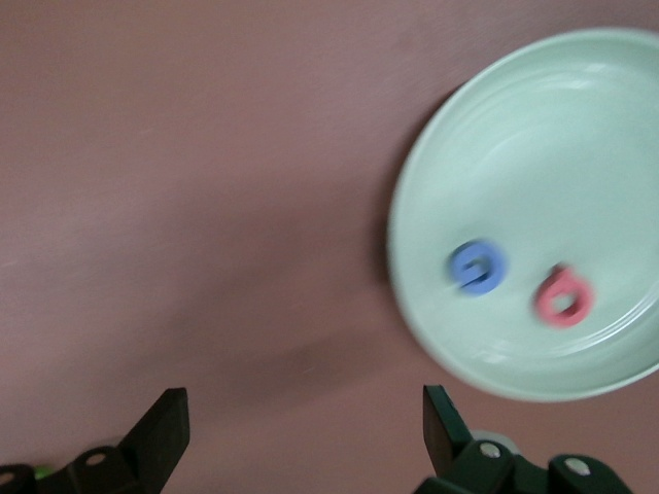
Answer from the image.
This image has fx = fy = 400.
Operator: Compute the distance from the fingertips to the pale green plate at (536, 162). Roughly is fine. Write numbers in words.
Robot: Eighteen centimetres.
